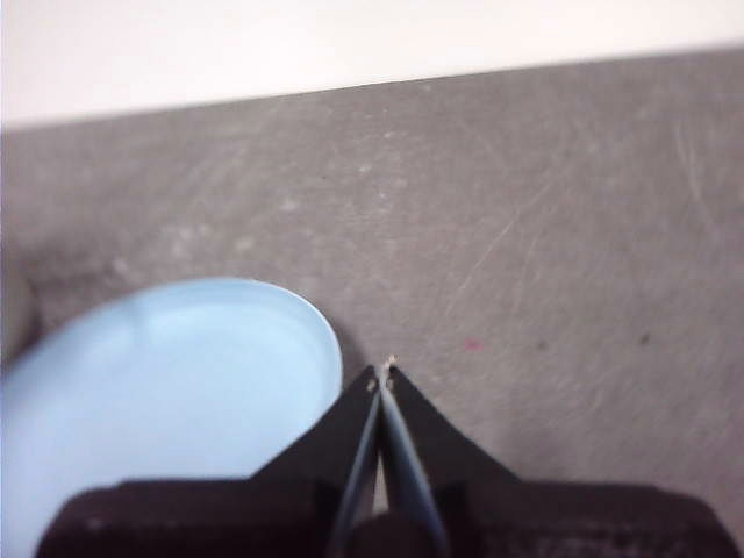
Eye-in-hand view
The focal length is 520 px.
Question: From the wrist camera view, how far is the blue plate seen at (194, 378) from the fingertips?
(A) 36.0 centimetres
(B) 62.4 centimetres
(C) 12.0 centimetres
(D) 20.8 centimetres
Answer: D

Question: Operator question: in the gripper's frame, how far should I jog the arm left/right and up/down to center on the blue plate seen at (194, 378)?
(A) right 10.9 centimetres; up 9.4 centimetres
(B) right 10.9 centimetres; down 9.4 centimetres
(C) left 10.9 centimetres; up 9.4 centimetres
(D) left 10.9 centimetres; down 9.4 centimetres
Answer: D

